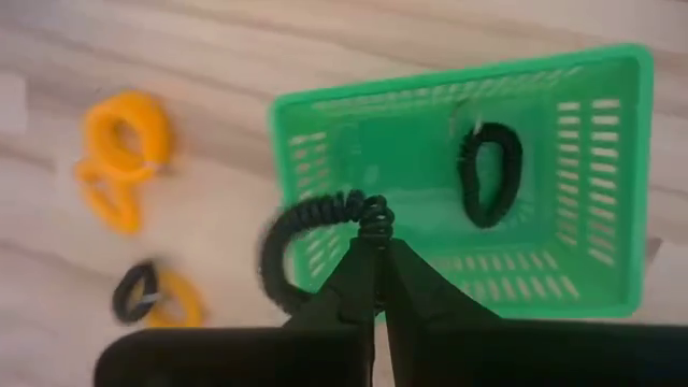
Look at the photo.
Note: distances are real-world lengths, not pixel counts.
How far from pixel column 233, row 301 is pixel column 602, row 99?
25 centimetres
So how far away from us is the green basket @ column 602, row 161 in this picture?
16 centimetres
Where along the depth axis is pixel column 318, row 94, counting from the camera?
16 centimetres
